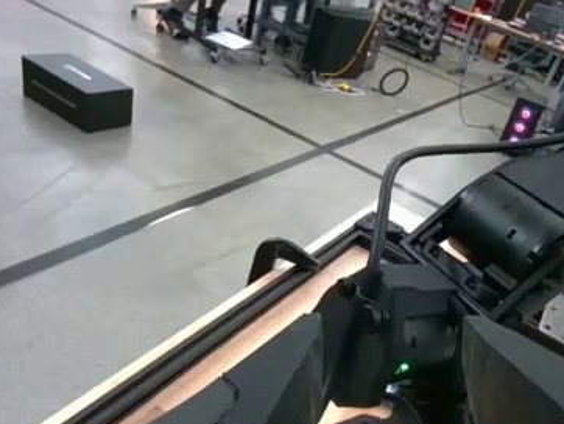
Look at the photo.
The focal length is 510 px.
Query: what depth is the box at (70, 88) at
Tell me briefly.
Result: Approximately 8.5 feet.
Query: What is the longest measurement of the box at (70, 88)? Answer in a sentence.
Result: I'd say 2.1 feet.
